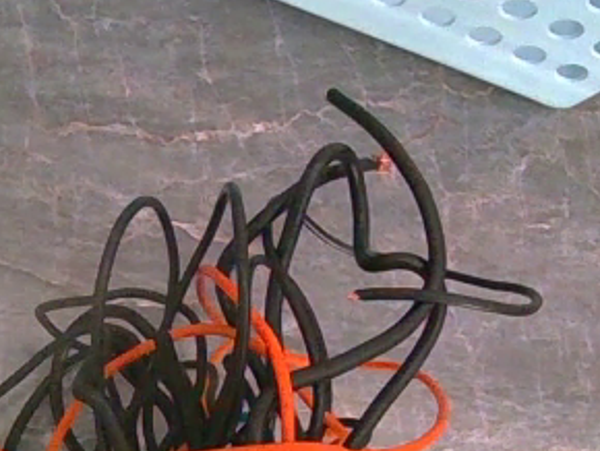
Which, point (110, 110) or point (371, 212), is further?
point (371, 212)

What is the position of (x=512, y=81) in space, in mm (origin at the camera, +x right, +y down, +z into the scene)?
(62, -41, 239)

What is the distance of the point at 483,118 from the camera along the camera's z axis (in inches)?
9.72

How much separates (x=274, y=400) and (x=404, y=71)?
0.478ft

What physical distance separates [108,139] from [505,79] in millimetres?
114

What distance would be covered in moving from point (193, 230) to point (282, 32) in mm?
64

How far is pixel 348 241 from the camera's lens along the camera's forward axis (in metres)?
0.222

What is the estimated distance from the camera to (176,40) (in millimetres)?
217

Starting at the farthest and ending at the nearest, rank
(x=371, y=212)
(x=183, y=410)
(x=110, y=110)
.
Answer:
1. (x=371, y=212)
2. (x=110, y=110)
3. (x=183, y=410)

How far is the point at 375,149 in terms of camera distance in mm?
230

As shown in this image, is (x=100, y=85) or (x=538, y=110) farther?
(x=538, y=110)

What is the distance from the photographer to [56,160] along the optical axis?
0.645ft

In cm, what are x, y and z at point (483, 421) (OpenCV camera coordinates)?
(5.0, 5.4, 21.8)

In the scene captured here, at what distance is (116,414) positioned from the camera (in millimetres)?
140

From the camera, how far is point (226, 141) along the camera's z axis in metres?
0.214

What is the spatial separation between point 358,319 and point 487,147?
0.069 m

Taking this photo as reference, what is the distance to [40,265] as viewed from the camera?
18.8 centimetres

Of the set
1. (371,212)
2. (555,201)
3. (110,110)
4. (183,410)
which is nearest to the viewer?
(183,410)

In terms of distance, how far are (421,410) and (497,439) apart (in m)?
0.025

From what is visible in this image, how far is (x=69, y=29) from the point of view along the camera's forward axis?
0.680ft

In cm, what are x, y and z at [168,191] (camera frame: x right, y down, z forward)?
(-3.3, -0.8, 20.5)

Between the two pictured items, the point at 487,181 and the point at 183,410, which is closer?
the point at 183,410

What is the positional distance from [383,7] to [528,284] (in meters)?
0.090
